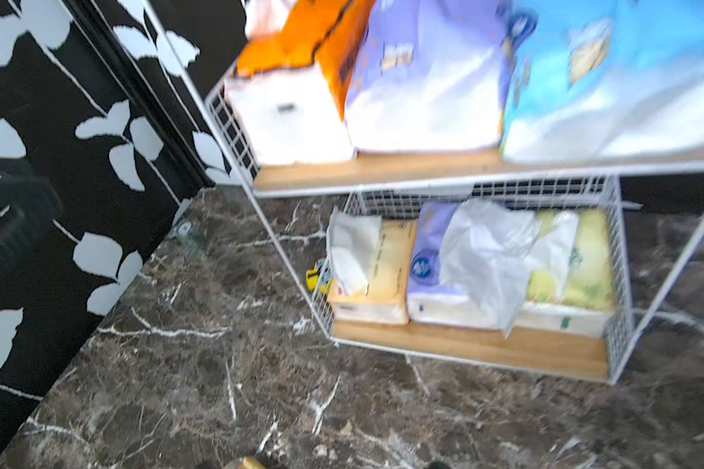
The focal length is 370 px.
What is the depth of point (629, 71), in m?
0.164
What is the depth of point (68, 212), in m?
0.644
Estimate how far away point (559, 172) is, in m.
0.206
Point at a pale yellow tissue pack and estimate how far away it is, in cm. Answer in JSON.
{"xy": [579, 314], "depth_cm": 35.1}
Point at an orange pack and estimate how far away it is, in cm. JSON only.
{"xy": [319, 38], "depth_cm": 24.9}
